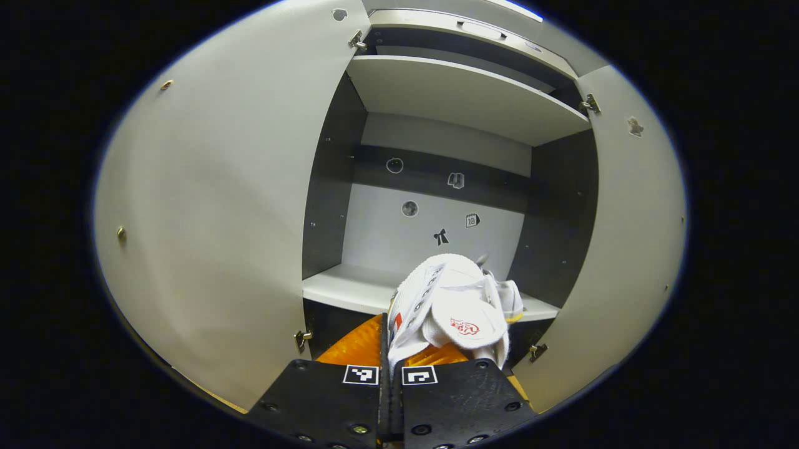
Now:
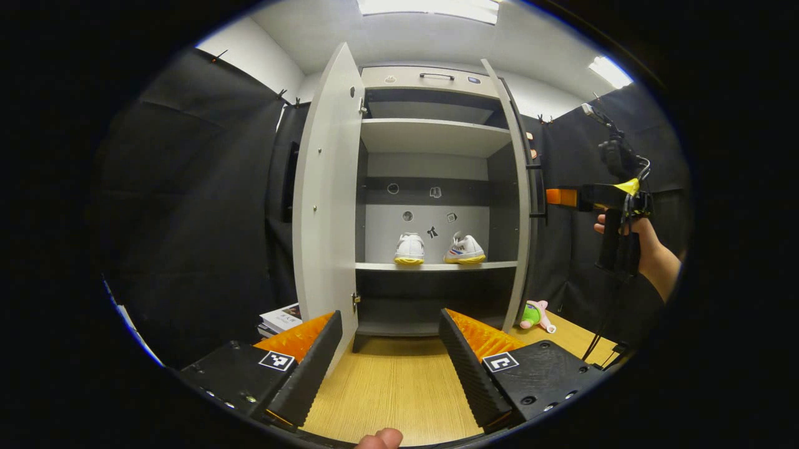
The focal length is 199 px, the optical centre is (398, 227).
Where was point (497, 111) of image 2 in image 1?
[562, 89]
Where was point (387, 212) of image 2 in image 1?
[381, 199]
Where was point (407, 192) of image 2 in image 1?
[415, 174]
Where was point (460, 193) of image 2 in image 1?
[490, 187]
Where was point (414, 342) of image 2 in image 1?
hidden
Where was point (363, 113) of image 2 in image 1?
[359, 49]
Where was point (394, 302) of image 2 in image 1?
hidden
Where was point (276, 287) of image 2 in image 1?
hidden
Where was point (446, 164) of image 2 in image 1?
[477, 143]
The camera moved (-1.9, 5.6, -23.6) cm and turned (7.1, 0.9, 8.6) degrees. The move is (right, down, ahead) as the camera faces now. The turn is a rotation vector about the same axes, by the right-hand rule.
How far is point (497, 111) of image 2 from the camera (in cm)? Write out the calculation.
Match in image 1: (562, 89)
Lens distortion: too large to triangulate
Depth ≈ 51.8 cm
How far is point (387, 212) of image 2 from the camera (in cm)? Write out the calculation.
Match in image 1: (381, 199)
Lens distortion: small
Corrected for the turn = (381, 199) rotated by (-7.1, -0.9, -8.6) degrees = (376, 227)
Parallax in y = 227 − 212 = 15 px
Pixels from centre = 227 − 227 = 0 px
Depth = (focal length × move down − pixels from centre × move ahead) / parallax = (199 × 5.6 − 0 × (-23.6)) / 15 = (1114.4 − 0) / 15 = 1114.4 / 15 = 74.3 cm
